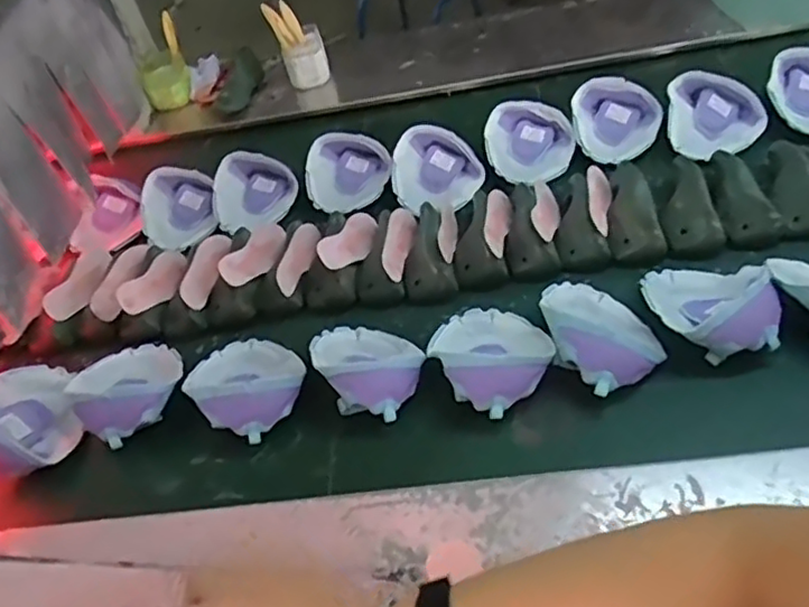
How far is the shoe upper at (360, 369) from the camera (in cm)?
80.5
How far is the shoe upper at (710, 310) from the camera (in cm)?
78.8
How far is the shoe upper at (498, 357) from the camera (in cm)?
77.5
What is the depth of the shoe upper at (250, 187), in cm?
109.7
